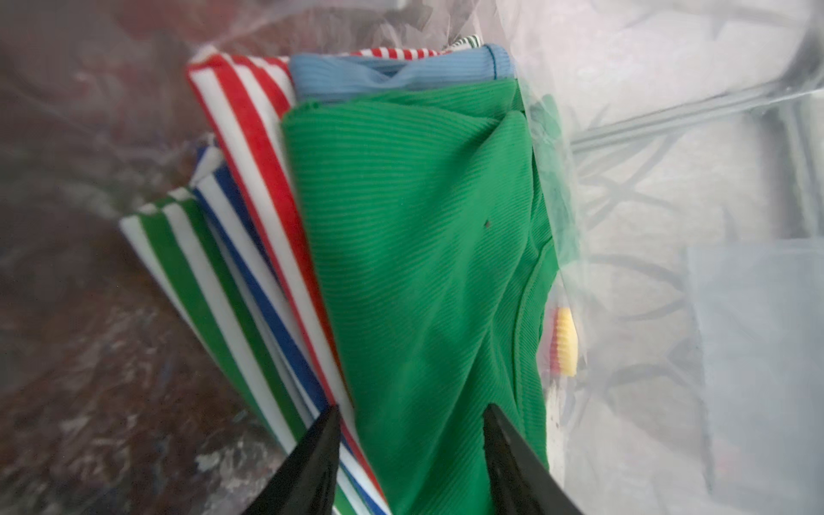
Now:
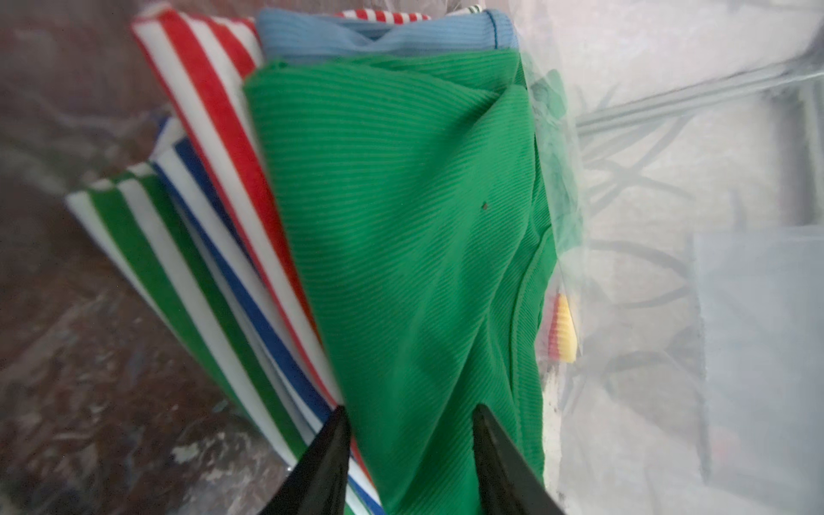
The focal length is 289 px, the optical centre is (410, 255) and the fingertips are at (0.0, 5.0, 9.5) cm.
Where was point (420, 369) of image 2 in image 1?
[427, 376]
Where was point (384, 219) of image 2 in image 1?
[400, 242]
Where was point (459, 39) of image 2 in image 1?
[463, 72]
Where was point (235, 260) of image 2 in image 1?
[262, 276]
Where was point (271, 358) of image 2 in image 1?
[290, 368]
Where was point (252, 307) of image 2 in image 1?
[275, 320]
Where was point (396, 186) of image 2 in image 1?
[411, 213]
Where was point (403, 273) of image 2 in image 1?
[414, 288]
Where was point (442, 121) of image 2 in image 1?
[449, 148]
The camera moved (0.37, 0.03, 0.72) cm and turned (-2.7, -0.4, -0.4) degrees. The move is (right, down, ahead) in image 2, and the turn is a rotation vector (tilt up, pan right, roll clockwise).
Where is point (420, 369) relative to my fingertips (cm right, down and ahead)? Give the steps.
Same point in image 1: (427, 376)
Lens distortion: small
With the camera's turn undone = (427, 376) rotated by (2.7, 0.4, 0.4) degrees = (428, 360)
Parallax in y = 360 - 369 = -9 px, too small to triangulate
Estimated depth ~ 9.6 cm
Right of the camera ~ 0.3 cm
Down from the camera ~ 3.5 cm
From the fingertips = (right, down, depth) - fingertips = (0.3, 3.5, 9.6) - (0.0, 5.0, 9.5) = (0.3, -1.5, 0.1) cm
Is that point where the fingertips would close? maybe
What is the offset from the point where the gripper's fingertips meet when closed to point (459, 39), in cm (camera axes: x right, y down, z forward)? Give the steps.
Same point in image 1: (463, 72)
Lens distortion: small
With the camera's turn undone = (463, 72) rotated by (2.7, 0.4, 0.4) degrees = (468, 52)
Parallax in y = 52 - 39 = 13 px
Pixels from centre = 52 - 255 = -203 px
Depth = (focal length * move down - pixels from centre * move ahead) / parallax = (289 * 0.03 - (-203) * 0.72) / 13 = (8.67 - (-146.16)) / 13 = 154.83 / 13 = 11.9 cm
Right of the camera ~ 2.0 cm
Down from the camera ~ -8.4 cm
From the fingertips = (right, down, depth) - fingertips = (2.0, -8.4, 11.9) - (0.0, 5.0, 9.5) = (2.0, -13.4, 2.4) cm
Is that point where the fingertips would close? no
